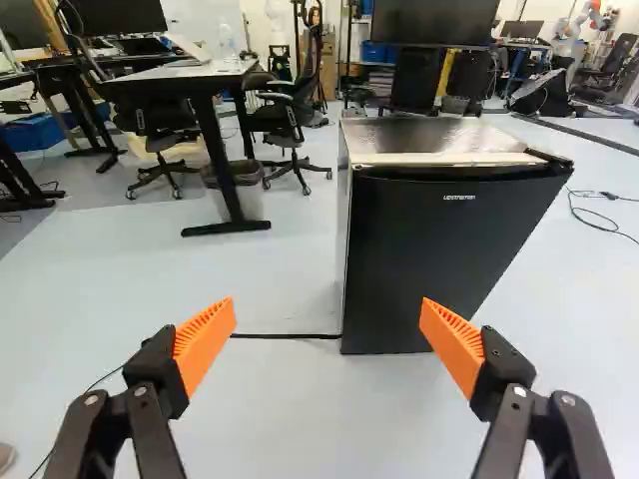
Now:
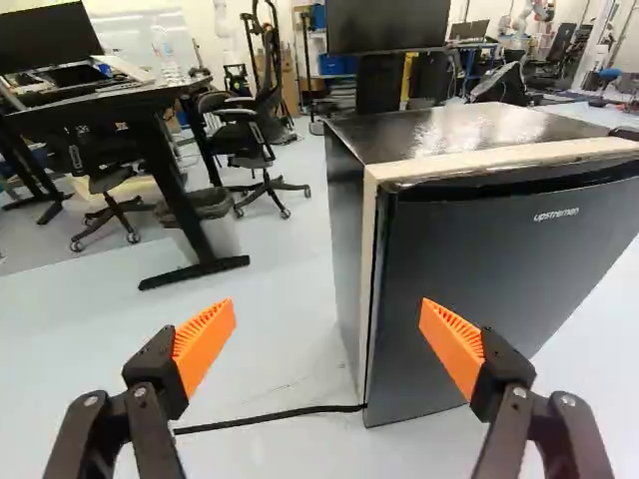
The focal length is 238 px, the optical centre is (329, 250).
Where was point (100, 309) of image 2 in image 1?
[149, 246]
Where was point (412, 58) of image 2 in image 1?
[455, 54]
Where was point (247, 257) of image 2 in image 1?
[268, 222]
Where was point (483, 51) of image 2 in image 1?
[533, 53]
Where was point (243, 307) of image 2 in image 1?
[261, 260]
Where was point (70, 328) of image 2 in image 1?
[126, 256]
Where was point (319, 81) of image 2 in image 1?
[359, 67]
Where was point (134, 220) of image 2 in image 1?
[178, 179]
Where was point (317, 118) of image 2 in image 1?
[350, 104]
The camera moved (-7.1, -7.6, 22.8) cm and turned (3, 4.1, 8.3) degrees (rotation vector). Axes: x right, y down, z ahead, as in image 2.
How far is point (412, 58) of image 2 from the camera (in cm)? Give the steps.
In image 1: (455, 54)
Lens distortion: small
With the camera's turn undone = (455, 54) rotated by (-3, -4.1, -8.3) degrees = (403, 66)
Disparity in x = 403 − 412 = -9 px, too small to triangulate
Depth by eye ≈ 377.1 cm
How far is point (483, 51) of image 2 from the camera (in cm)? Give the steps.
In image 1: (533, 53)
Lens distortion: too large to triangulate
Depth by eye ≈ 527.0 cm
